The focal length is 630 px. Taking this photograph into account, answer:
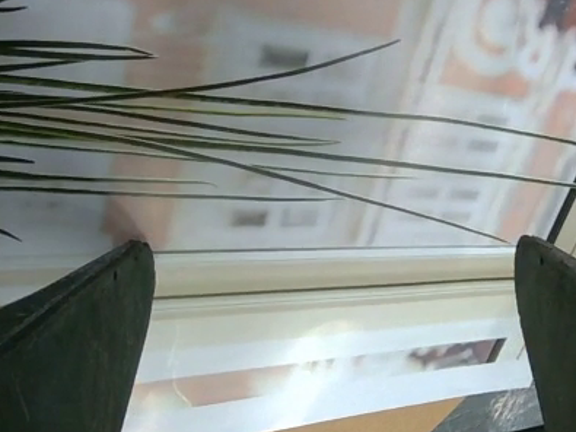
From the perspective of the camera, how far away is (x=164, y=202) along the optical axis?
15.2 cm

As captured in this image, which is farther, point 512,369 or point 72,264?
point 512,369

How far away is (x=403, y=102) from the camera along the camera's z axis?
0.533 feet

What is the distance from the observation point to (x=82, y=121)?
134 mm

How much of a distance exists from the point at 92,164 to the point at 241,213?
0.039 meters

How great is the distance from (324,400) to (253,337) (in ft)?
0.144

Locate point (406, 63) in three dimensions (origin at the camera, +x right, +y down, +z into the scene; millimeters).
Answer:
(30, -39, 156)

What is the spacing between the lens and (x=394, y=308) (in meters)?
0.202

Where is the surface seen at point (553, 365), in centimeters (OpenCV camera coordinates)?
(5.1, 2.9, 11.9)

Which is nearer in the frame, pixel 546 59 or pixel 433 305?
pixel 546 59

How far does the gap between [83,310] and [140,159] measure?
42 mm

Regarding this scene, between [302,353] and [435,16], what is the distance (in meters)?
0.107

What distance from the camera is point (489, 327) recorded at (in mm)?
230

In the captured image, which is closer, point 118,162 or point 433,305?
point 118,162

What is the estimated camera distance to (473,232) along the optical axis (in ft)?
0.653

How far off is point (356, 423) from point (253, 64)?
5.55 inches

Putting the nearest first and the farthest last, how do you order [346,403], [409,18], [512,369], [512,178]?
[409,18] < [512,178] < [346,403] < [512,369]

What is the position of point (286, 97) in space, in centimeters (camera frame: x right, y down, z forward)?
(0.0, -2.8, 14.9)

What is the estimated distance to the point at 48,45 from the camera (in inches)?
4.90

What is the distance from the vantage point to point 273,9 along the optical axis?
137mm

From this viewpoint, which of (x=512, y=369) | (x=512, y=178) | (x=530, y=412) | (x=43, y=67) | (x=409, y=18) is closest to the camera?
(x=43, y=67)

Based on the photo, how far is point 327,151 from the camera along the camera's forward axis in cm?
16.1

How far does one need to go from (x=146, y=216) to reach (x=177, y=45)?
4.2 cm
